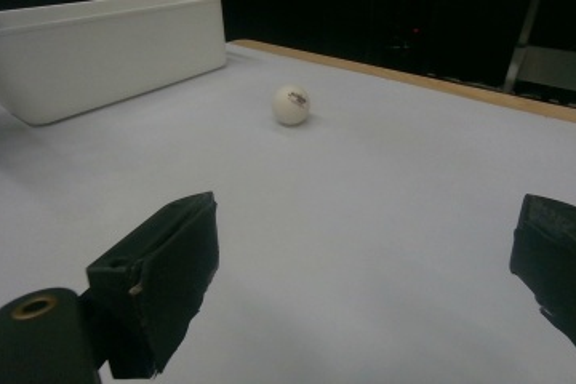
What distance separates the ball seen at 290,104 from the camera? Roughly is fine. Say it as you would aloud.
Fourteen inches
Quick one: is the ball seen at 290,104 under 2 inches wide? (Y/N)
Y
